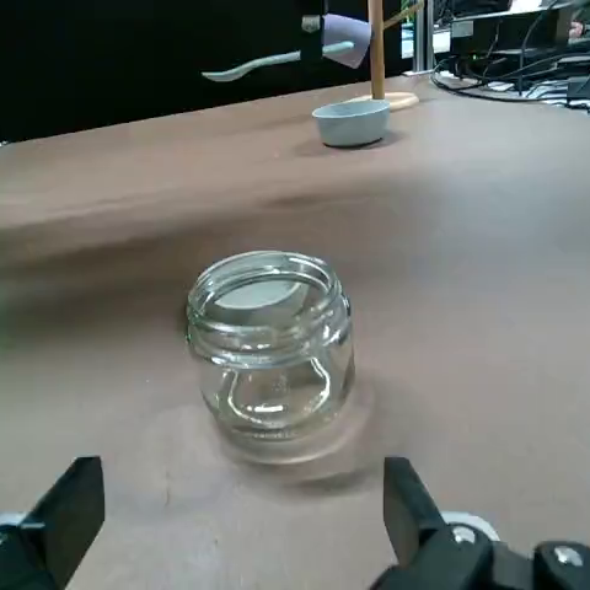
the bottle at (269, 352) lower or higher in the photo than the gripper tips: Higher
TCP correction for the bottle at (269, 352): Right: 7 millimetres, up: 18 millimetres
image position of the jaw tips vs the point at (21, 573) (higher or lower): Higher
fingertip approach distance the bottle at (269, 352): 82 millimetres
